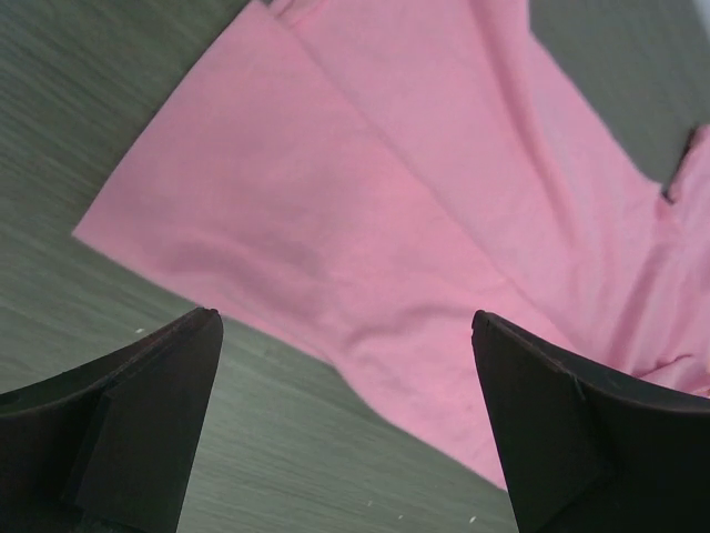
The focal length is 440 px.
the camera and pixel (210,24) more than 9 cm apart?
Yep
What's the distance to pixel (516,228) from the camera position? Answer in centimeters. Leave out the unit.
33.5
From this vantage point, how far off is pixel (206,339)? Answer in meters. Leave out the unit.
0.135
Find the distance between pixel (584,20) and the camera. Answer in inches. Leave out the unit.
13.4
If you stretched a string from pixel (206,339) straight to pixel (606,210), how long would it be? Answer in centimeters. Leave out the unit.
37.5
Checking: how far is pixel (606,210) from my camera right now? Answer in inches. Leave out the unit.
15.1
